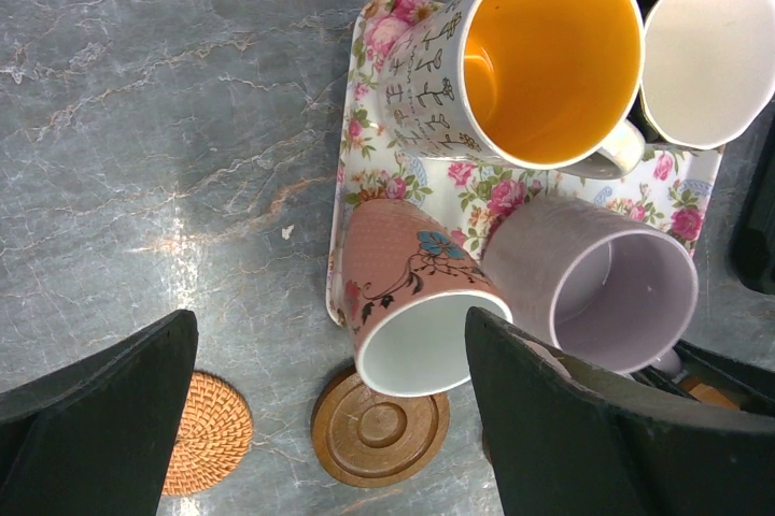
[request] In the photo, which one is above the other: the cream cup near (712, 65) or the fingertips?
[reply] The cream cup near (712, 65).
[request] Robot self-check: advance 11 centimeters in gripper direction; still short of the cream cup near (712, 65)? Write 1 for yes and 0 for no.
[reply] 1
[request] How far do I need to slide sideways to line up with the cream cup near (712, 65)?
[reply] 20.3 centimeters to the right.
